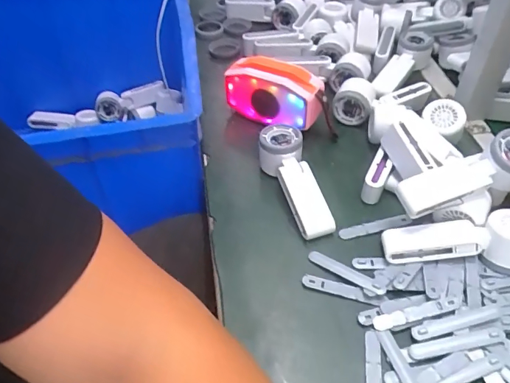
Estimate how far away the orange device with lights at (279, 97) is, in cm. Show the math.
Opposite edges: (224, 78), (322, 107)
Actual size ≈ 15.3 cm
Apparent size = √((322 − 224)² + (107 − 78)²) = 102 px
Focal length ≈ 440 px
Distance from the camera = focal length × actual size ÷ apparent size = 440 × 15.3 ÷ 102 = 66.0 cm
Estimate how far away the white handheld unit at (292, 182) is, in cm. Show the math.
Opposite edges: (271, 125), (314, 239)
Actual size ≈ 16.0 cm
Apparent size = √((314 − 271)² + (239 − 125)²) = 122 px
Distance from the camera = focal length × actual size ÷ apparent size = 440 × 16.0 ÷ 122 = 57.7 cm
